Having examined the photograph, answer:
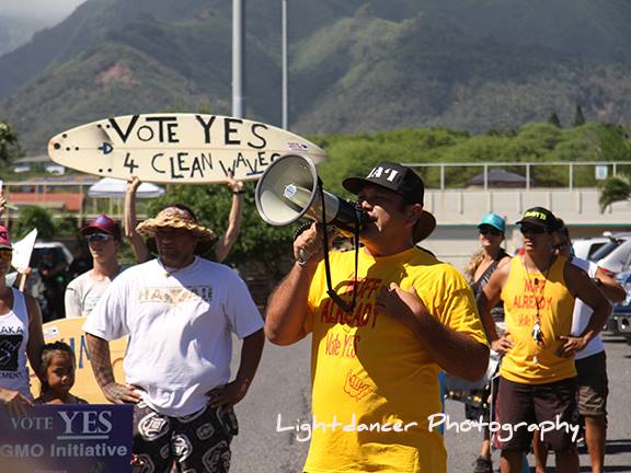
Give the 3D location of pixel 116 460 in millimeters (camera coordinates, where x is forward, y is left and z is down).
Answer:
(5523, 834, 939)

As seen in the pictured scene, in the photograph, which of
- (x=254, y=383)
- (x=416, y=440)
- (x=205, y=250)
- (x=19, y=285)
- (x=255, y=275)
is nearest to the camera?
(x=416, y=440)

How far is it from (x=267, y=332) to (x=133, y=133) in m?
3.11

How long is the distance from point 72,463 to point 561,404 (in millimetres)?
3007

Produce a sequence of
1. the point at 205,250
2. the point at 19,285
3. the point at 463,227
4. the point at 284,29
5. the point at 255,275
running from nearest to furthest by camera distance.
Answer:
1. the point at 205,250
2. the point at 19,285
3. the point at 255,275
4. the point at 284,29
5. the point at 463,227

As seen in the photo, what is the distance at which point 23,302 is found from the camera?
21.1ft

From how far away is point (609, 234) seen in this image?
21.8 m

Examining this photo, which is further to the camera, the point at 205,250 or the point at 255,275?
the point at 255,275

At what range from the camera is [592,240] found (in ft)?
80.7

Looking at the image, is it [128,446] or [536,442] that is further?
[536,442]

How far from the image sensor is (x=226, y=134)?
24.9 ft

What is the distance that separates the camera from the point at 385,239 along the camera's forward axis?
4553mm

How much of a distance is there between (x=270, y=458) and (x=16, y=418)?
4139mm

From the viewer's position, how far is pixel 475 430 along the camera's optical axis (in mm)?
10983

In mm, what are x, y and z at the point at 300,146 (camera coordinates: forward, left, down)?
(7484, 84, -513)

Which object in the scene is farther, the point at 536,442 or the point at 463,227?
the point at 463,227

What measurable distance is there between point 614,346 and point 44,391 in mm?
14769

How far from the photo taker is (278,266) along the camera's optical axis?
30227 mm

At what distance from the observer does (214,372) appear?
5777 mm

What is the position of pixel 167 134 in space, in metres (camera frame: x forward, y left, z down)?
(7.60, 0.86, -0.59)

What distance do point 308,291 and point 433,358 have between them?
512mm

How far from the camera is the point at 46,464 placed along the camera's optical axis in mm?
4604

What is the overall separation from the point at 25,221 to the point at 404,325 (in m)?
41.1
